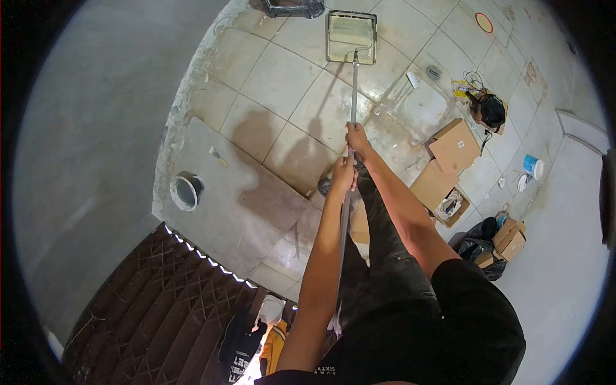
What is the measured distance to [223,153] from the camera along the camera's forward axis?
4.156ft

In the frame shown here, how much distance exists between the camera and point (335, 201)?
1.448ft

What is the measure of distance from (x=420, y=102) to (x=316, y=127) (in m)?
0.666

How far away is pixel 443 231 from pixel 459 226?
0.160m

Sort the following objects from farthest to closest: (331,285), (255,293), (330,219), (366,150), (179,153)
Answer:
(255,293) > (179,153) > (366,150) > (330,219) > (331,285)

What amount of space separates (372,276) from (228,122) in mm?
1228

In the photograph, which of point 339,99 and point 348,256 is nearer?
point 348,256

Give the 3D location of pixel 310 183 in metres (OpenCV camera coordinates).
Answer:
(-0.020, -0.101, 1.303)

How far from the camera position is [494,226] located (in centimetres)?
116.1

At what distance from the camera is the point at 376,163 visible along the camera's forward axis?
46.3 centimetres

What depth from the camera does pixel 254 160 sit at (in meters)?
1.267

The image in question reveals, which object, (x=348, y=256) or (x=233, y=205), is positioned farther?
(x=233, y=205)

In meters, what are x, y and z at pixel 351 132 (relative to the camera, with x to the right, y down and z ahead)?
(0.109, -0.188, 0.531)

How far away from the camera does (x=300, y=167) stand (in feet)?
4.169

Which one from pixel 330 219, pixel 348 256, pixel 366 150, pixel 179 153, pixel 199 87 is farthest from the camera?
pixel 179 153

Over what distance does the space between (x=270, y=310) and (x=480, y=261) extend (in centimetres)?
186.2

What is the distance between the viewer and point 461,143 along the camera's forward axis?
2.962 ft

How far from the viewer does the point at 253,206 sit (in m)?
1.444

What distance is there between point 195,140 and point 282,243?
107.4cm

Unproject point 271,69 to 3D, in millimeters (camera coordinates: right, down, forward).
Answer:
(-254, -777, 986)

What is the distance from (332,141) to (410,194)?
87.6 cm

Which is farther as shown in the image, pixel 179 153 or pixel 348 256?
pixel 179 153

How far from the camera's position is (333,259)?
1.254 ft
